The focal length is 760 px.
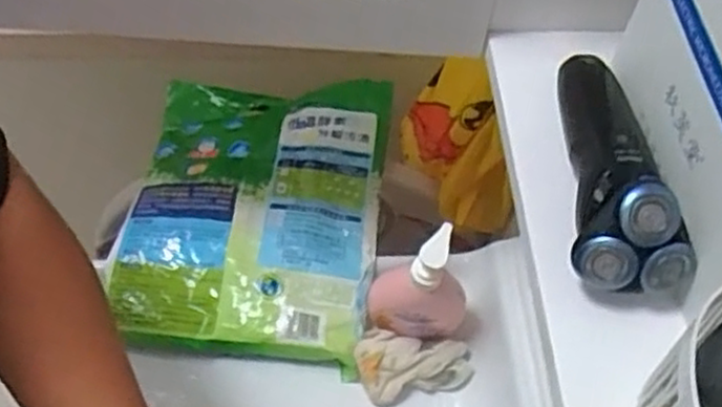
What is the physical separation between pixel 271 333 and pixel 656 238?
42.6 cm

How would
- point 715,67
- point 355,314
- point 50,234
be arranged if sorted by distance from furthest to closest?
1. point 355,314
2. point 50,234
3. point 715,67

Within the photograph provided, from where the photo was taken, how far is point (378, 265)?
0.76m

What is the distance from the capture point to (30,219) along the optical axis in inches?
17.83

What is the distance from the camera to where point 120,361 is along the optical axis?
0.48 metres

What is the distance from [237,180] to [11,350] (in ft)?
1.10

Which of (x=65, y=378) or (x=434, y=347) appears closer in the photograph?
(x=65, y=378)

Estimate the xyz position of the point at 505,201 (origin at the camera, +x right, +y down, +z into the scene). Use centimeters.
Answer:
(15.1, -0.2, 79.8)

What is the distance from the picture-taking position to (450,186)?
82.9 centimetres

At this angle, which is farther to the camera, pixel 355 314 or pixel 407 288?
pixel 355 314

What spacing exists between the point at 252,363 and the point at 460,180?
289 millimetres

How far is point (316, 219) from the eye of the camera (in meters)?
0.75

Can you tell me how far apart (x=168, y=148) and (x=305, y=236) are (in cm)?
19.1

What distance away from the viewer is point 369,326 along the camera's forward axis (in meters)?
0.73

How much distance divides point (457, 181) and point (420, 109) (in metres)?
0.10

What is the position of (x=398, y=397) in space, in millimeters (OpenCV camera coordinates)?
(35, 183, 721)

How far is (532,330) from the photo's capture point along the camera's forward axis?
71.1 cm

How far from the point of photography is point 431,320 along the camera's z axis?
68.3cm

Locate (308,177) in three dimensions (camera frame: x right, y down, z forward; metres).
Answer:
(-0.054, -0.026, 0.774)

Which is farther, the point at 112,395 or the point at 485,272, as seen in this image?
the point at 485,272

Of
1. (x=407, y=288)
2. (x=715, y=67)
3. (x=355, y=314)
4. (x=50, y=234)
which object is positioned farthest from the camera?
(x=355, y=314)

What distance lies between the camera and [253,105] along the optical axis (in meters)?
0.86

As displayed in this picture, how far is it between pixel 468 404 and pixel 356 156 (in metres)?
0.27
